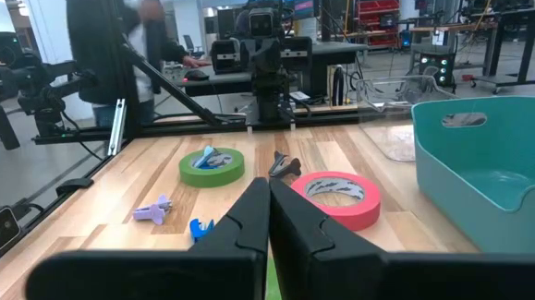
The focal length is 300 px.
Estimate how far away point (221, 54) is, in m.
0.584
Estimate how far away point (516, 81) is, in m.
3.421
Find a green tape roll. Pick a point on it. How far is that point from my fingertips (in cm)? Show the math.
Where the fingertips would meet: at (269, 189), depth ≈ 10.9 cm
Green tape roll: at (217, 177), depth ≈ 50.4 cm
Forward = object depth - fingertip depth = 50.4 - 10.9 = 39.5 cm
Right of the fingertips ≈ -4.9 cm
Down from the fingertips ≈ 4.7 cm
Straight-line distance = √(forward² + right² + down²) = √(39.5² + (-4.9)² + 4.7²) = 40.1 cm
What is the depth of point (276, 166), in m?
0.510
